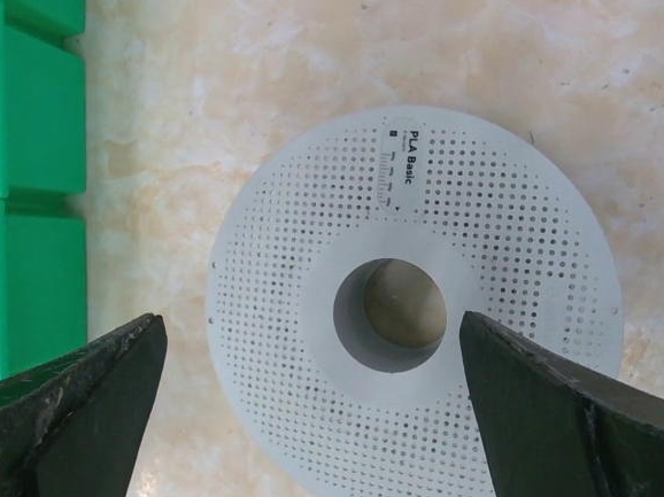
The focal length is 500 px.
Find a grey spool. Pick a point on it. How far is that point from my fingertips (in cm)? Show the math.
Where the fingertips would meet: pixel (312, 323), depth: about 14.9 cm
Grey spool: pixel (408, 183), depth: about 23.2 cm
Ahead = object depth - fingertip depth = 23.2 - 14.9 = 8.3 cm
Right of the fingertips: about 4.3 cm
Down from the fingertips: about -5.4 cm
Straight-line distance = sqrt(ahead^2 + right^2 + down^2) = sqrt(8.3^2 + 4.3^2 + (-5.4)^2) = 10.8 cm
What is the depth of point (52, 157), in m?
0.34
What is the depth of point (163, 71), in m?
0.35
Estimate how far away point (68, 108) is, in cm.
35.8
